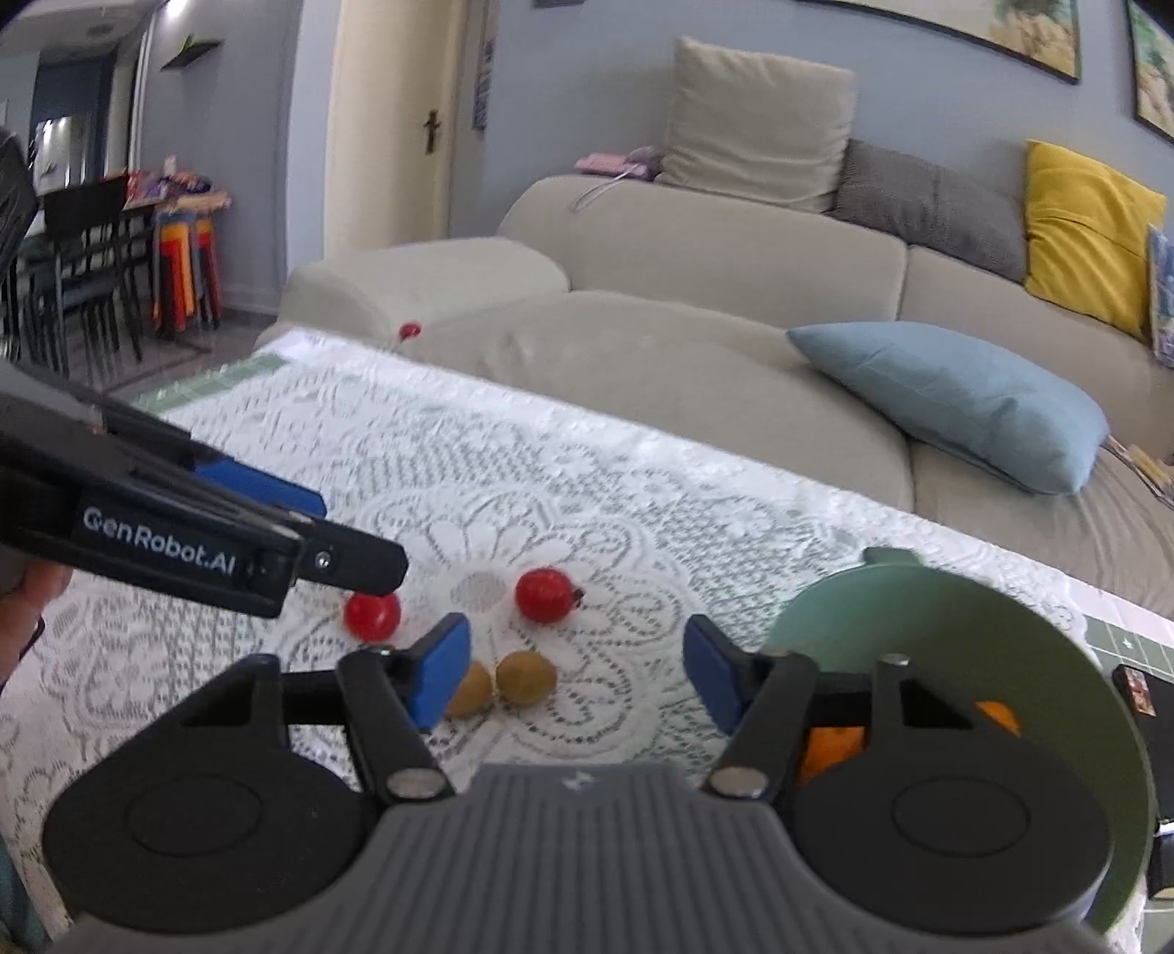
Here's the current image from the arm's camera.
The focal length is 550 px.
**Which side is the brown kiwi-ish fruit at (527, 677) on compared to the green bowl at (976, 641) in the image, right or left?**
left

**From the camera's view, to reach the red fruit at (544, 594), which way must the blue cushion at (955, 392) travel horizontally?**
left

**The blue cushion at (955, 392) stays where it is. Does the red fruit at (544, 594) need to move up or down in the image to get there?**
up

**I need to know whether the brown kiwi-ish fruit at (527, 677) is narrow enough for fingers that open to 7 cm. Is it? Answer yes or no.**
yes

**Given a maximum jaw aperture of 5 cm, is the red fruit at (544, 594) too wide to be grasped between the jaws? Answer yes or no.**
no

